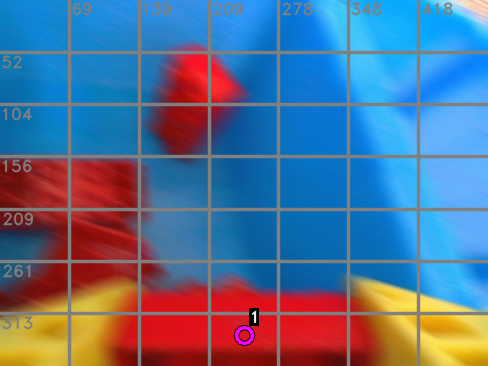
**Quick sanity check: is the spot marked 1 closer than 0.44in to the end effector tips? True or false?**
False.

